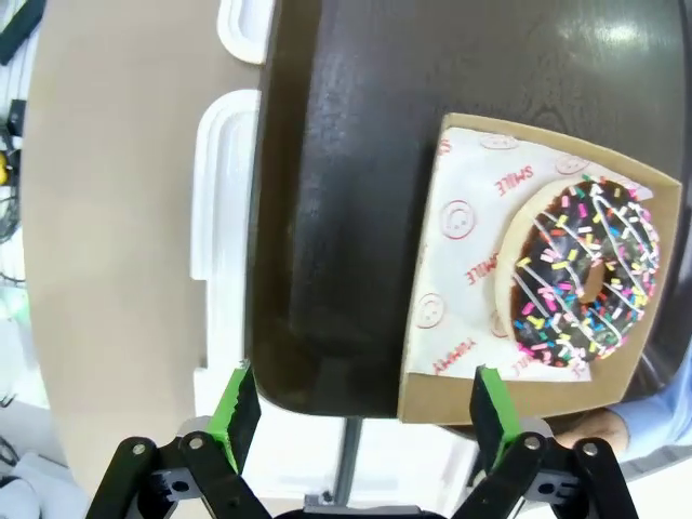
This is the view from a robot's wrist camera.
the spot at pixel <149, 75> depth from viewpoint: 32.5 cm.
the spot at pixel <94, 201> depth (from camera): 35.2 cm.
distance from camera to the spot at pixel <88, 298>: 37.8 cm.
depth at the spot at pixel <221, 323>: 39.0 cm.
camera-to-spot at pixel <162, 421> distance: 42.6 cm.
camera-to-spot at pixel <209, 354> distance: 38.8 cm.
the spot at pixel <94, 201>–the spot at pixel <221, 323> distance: 19.2 cm.
